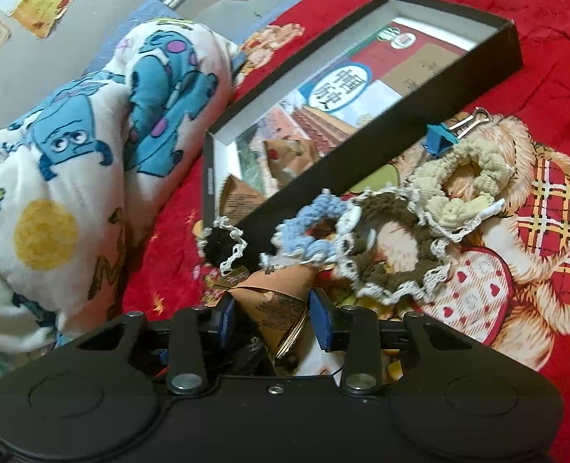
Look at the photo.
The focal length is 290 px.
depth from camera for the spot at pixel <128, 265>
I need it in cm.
around 39.7 centimetres
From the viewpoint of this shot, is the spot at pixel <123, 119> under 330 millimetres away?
no
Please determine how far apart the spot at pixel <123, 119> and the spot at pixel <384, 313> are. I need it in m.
around 0.472 metres
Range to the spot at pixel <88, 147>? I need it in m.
around 0.325 metres
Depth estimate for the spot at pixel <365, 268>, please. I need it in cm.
around 16.1 centimetres
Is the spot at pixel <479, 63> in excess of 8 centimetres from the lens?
yes
